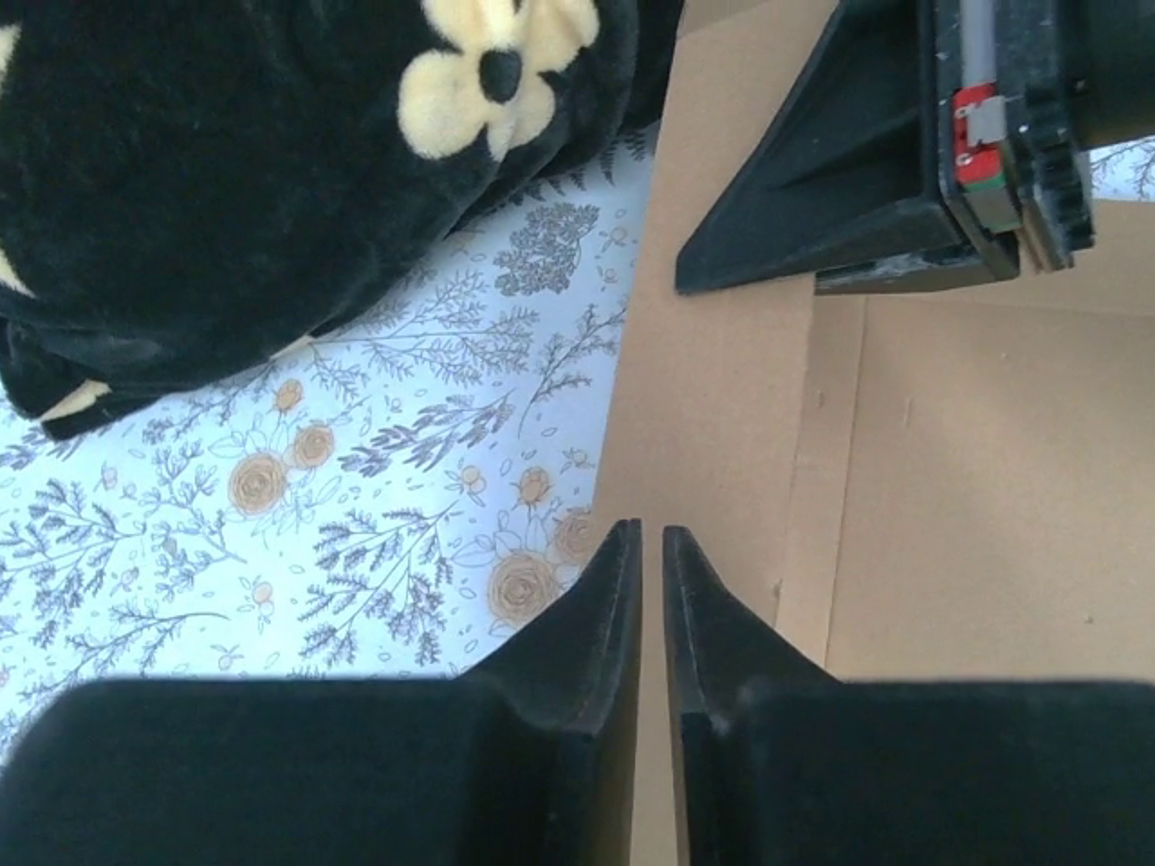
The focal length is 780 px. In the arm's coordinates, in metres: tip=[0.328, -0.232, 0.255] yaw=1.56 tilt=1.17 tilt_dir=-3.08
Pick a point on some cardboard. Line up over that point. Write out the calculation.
Cardboard: at (1038, 477)
Spot straight below the gripper: (752, 620)
Offset right in the image ≈ 0.141 m
Offset up in the image ≈ 0.066 m
Image right, in the arm's axes = (cos(yaw), sin(yaw)) = (cos(1.56), sin(1.56)) = (0.011, 1.000)
Image up, in the arm's axes = (-sin(yaw), cos(yaw)) = (-1.000, 0.011)
Move = offset right × image right + offset up × image up = 0.141 × (0.011, 1.000) + 0.066 × (-1.000, 0.011) = (-0.064, 0.142) m
New position = tip + move = (0.328, -0.232) + (-0.064, 0.142) = (0.264, -0.090) m
Distance to move = √((-0.064)² + 0.142²) = 0.156 m
Lined up to begin with (within 0.02 m)? 0.156 ≥ 0.02, so no
